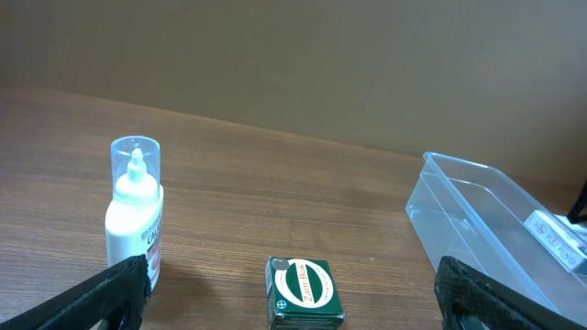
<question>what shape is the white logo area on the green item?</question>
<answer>It's round, like a circle.</answer>
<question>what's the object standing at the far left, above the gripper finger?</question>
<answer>white bottle with a clear cap</answer>
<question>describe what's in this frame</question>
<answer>A wrist-camera view of a wooden surface with a white bottle on the left, a small green box in the middle and a clear plastic bin on the right, with dark gripper fingers at the bottom edges.</answer>
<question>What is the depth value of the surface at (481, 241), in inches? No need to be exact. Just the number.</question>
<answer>12</answer>
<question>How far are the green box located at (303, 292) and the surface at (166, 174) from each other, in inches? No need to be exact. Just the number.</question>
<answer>10</answer>
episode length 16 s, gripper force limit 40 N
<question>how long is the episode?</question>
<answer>The episode is 16 s long.</answer>
